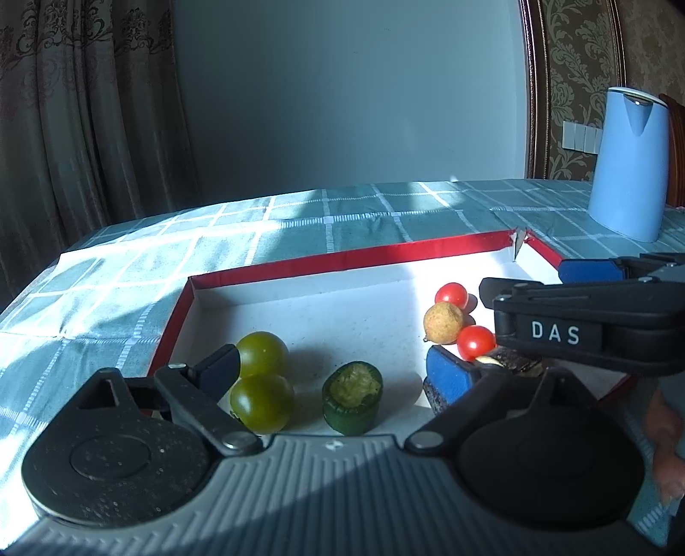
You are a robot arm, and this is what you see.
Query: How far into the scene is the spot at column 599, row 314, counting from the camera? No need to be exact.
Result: 9 cm
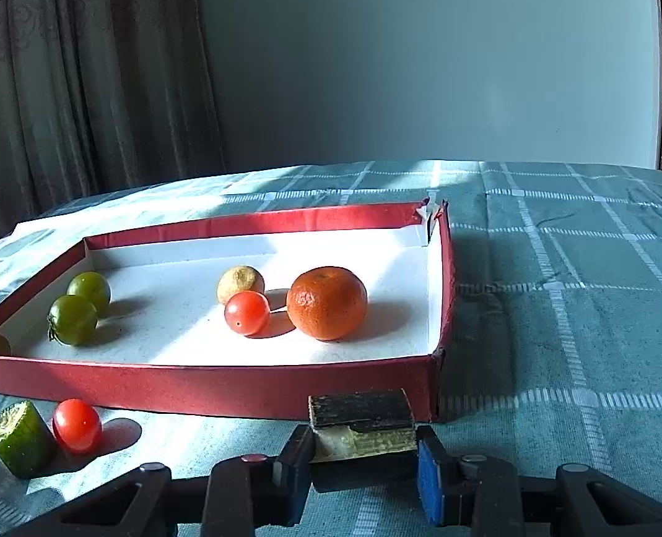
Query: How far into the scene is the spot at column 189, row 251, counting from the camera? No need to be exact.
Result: 38 cm
